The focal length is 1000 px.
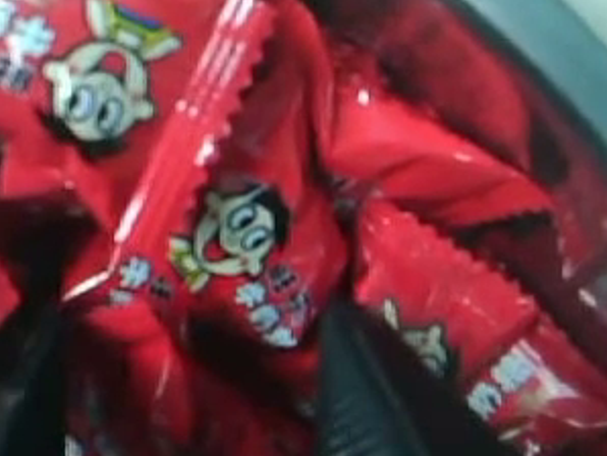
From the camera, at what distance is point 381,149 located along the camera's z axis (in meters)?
0.13

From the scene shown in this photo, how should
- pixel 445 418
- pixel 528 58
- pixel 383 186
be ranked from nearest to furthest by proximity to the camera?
pixel 445 418 → pixel 528 58 → pixel 383 186

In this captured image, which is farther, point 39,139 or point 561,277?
point 561,277

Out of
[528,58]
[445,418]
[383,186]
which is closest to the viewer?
[445,418]

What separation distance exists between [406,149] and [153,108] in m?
0.04

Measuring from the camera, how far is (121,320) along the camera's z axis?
0.12m

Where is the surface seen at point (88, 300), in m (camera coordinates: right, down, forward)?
(-0.026, 0.009, 0.119)

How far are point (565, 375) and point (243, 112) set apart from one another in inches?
2.37

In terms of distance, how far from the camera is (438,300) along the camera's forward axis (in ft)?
0.46

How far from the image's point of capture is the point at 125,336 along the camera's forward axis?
0.12m

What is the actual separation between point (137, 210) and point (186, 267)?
0.056 ft

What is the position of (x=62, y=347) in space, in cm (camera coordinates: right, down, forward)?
(-2.6, 1.3, 10.7)

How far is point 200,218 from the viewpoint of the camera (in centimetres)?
12.3

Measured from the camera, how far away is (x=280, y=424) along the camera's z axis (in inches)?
5.52

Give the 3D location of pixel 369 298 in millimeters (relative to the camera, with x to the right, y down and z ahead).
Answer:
(9, 9, 139)

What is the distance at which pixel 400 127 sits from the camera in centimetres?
13.0

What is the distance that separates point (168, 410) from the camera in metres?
0.12

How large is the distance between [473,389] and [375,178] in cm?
3.4

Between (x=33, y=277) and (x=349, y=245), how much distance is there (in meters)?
0.04

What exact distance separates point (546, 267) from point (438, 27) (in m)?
0.04

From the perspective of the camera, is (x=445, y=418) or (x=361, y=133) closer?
(x=445, y=418)

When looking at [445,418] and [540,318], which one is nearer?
[445,418]

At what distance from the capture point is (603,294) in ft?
0.47
